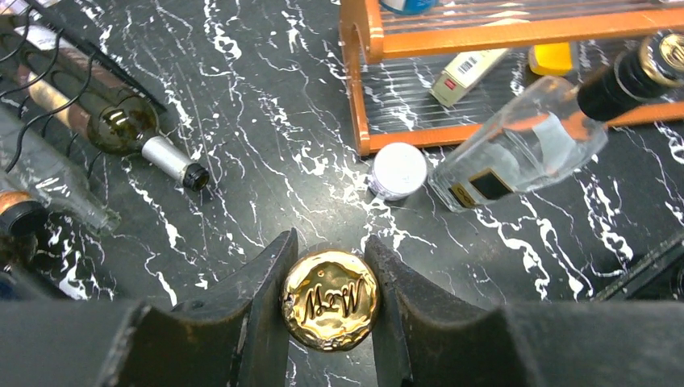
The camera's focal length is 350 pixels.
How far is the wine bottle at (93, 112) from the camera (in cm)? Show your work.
Real size: about 7.0 cm
Endpoints: (79, 133), (118, 79)
Size in pixels = sqrt((118 - 79)^2 + (133 - 79)^2) = 67 px
Depth = focal length * real size / size in pixels = 350 * 7.0 / 67 = 36.6 cm
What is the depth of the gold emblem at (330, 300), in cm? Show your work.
Real size: about 2.8 cm
Endpoints: (330, 250), (330, 351)
Size in pixels = 351 - 250 = 101 px
Depth = focal length * real size / size in pixels = 350 * 2.8 / 101 = 9.7 cm
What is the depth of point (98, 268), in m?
0.402
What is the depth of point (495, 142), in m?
0.262
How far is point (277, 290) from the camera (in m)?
0.101
